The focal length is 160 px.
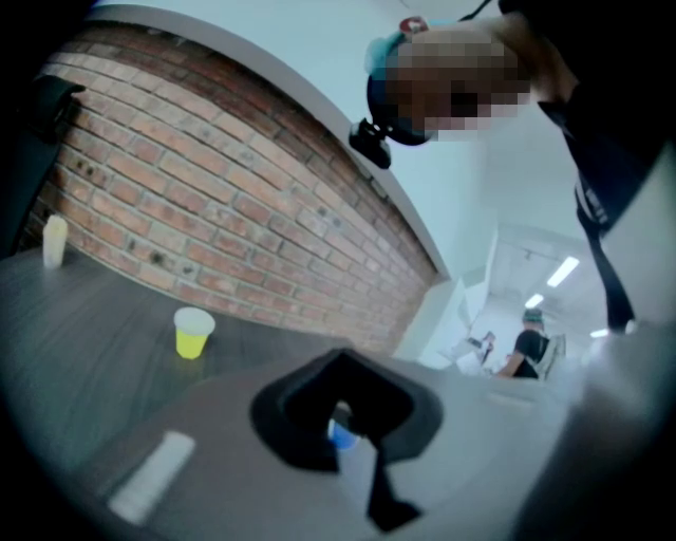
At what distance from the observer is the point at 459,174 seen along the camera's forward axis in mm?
775

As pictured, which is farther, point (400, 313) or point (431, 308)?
point (431, 308)

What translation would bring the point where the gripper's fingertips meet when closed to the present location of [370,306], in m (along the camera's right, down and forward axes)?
(0.150, 0.139, 0.692)

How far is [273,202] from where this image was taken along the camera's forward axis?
417 mm

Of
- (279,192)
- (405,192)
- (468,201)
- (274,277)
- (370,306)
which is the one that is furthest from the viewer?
(468,201)

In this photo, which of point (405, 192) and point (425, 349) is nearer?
point (405, 192)

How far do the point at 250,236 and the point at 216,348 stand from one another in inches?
11.79

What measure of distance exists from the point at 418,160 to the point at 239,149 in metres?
0.62

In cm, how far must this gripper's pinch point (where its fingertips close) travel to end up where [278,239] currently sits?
42.1

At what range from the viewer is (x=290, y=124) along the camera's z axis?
1.193 ft

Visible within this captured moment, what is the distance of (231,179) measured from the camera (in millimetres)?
338

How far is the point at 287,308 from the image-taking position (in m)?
0.54

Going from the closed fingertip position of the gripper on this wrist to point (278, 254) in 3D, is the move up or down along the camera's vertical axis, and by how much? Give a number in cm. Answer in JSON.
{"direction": "up", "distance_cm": 10.1}

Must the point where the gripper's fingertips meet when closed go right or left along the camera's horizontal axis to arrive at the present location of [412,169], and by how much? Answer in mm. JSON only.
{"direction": "right", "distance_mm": 265}

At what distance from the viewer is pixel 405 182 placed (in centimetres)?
50.6

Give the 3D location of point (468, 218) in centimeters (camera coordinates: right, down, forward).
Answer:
(100.6, -40.3, 101.8)

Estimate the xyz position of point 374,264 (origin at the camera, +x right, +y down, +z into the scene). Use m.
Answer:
(0.161, -0.023, 0.728)

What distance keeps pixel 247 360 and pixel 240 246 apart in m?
0.30

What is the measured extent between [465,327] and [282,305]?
371.3cm

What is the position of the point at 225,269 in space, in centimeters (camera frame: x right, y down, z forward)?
(-31.9, 0.1, 39.2)

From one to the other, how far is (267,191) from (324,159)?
21.6cm

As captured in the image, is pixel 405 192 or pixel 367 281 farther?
pixel 367 281

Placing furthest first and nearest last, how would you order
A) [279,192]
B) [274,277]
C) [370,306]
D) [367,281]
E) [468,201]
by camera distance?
[468,201]
[370,306]
[367,281]
[274,277]
[279,192]

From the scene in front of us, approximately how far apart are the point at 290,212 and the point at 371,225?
13.40 inches

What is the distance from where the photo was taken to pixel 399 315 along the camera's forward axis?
3.367 feet

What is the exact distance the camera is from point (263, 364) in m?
0.33

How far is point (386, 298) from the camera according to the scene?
0.86m
